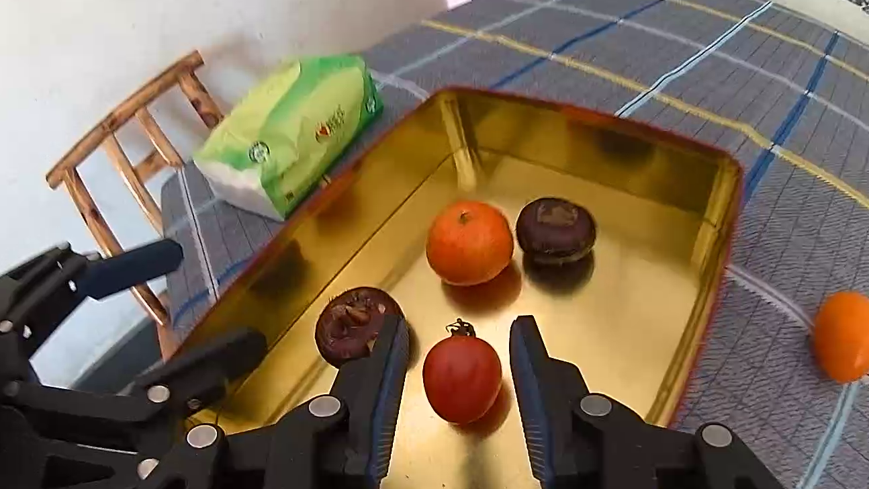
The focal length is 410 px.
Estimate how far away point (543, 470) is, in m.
0.07
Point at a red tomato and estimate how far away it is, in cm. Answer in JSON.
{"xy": [463, 379], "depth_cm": 14.3}
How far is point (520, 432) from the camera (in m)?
0.15
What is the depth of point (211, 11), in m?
0.69
